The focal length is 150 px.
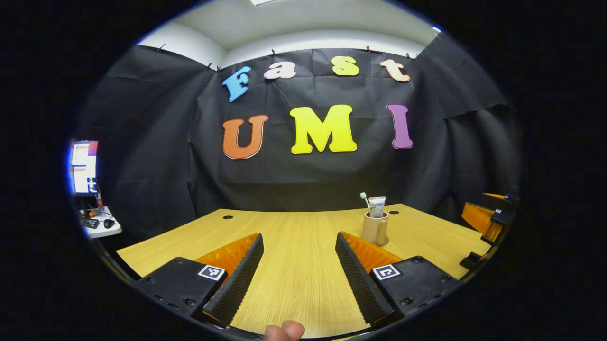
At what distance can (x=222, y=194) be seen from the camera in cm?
65.9

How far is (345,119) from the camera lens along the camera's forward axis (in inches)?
23.06

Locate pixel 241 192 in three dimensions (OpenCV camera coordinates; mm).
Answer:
(-275, 93, 647)

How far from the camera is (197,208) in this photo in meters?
0.652

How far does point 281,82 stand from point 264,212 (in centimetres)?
71.1

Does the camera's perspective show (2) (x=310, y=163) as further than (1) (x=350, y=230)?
Yes

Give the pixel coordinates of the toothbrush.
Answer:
(364, 197)

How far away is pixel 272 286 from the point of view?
0.213 meters

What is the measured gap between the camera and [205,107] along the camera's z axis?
2.116 ft

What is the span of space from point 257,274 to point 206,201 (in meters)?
0.579

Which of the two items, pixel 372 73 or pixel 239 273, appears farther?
pixel 372 73

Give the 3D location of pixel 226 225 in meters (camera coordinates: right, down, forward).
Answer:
(-0.288, 0.223, 0.500)

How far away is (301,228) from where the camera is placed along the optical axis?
48.7 cm

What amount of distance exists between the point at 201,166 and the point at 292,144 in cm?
48.8

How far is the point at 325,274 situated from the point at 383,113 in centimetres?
70.4

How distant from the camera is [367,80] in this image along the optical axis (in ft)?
1.829

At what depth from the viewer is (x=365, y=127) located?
578 mm

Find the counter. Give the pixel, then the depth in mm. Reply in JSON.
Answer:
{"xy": [294, 284], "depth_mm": 220}

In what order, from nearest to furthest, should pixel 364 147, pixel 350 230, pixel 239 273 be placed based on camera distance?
pixel 239 273, pixel 350 230, pixel 364 147
